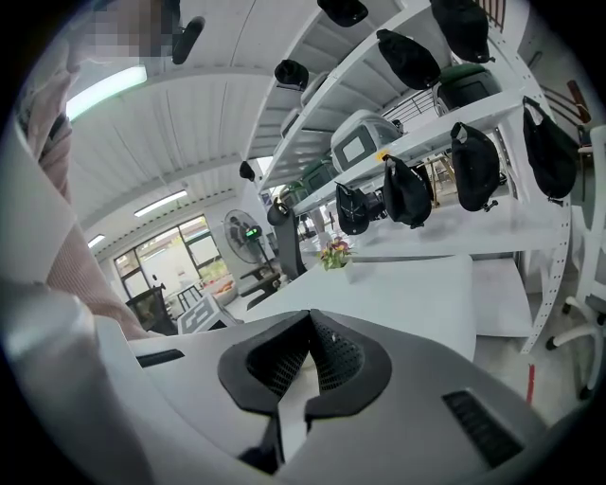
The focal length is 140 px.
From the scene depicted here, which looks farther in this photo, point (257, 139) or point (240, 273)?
point (240, 273)

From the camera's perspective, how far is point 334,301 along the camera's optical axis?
0.39 metres

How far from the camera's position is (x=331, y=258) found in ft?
1.37

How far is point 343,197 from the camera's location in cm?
63.3

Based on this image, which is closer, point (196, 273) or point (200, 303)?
point (200, 303)

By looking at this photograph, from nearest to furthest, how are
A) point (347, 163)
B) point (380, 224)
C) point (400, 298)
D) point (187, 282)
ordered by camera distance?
point (400, 298), point (347, 163), point (380, 224), point (187, 282)

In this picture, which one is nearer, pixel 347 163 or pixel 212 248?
pixel 347 163

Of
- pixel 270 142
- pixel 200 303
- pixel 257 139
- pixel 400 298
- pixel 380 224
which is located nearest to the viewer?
pixel 200 303

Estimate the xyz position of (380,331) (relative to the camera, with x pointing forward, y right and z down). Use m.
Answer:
(0.071, 0.042, 0.052)

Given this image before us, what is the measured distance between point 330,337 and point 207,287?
434.9 centimetres

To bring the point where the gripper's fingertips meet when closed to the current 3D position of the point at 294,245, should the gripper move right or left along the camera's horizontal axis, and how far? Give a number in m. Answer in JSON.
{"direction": "left", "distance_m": 0.090}

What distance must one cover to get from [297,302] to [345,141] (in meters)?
0.75

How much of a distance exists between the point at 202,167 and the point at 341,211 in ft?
10.08

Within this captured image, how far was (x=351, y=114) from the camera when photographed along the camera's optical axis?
744 millimetres

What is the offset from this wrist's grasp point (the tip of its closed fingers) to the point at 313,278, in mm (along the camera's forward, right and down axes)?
(502, 29, 105)

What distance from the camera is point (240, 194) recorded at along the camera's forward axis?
161.77 inches

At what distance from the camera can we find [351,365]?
5.9cm

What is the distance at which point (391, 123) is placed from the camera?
509 mm

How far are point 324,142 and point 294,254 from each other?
937 millimetres

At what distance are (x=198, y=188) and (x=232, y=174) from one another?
3.159 ft

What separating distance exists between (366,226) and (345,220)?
0.11 meters

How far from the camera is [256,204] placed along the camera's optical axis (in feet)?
14.20

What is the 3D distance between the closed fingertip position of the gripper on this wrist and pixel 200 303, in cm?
17.6

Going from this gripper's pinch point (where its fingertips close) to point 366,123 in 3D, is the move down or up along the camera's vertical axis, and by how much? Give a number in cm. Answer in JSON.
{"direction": "up", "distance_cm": 55.5}

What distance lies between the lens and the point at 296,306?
44.7cm

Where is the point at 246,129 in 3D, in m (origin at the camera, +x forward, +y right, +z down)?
(2.070, -1.118, -2.016)

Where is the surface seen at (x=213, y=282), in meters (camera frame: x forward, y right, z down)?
(3.488, -2.657, 1.152)
